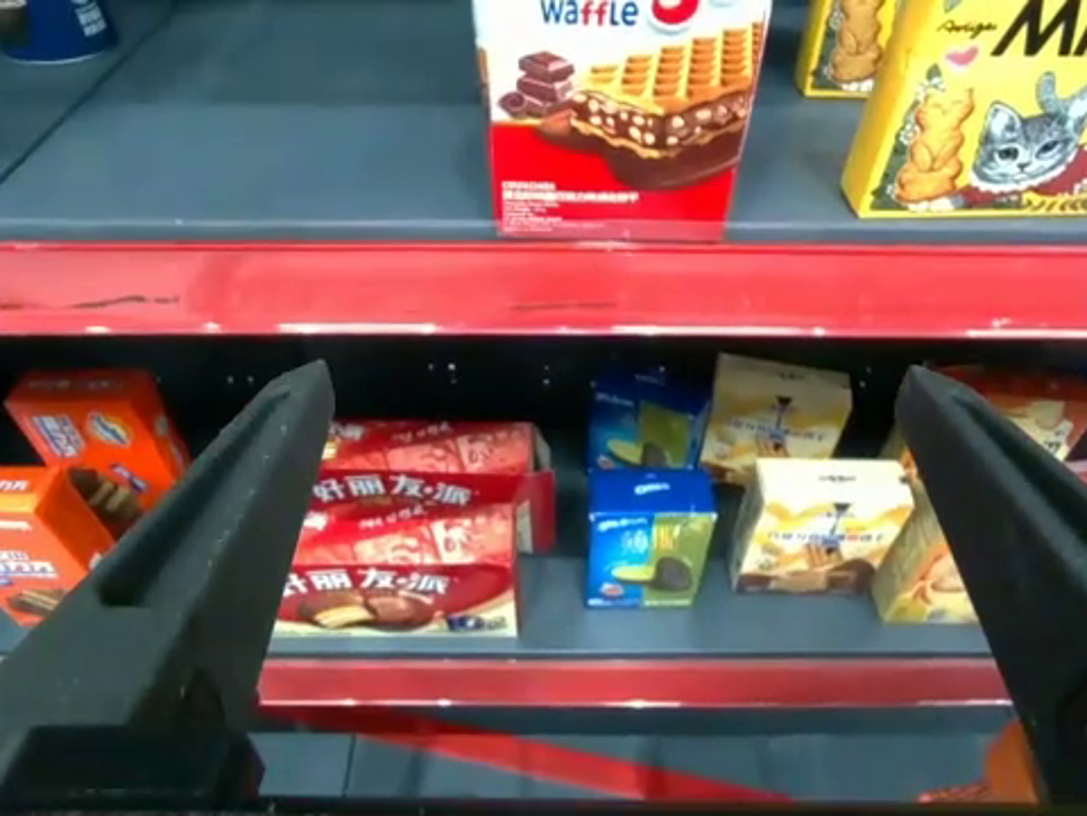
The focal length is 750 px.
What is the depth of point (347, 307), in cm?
32.6
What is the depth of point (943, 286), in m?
0.33
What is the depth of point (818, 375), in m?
0.65
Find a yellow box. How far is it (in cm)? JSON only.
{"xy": [1060, 105], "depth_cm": 29.4}
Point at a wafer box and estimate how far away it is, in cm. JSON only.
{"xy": [10, 522], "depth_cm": 53.6}
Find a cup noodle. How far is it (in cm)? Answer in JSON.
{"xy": [619, 75], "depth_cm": 26.9}
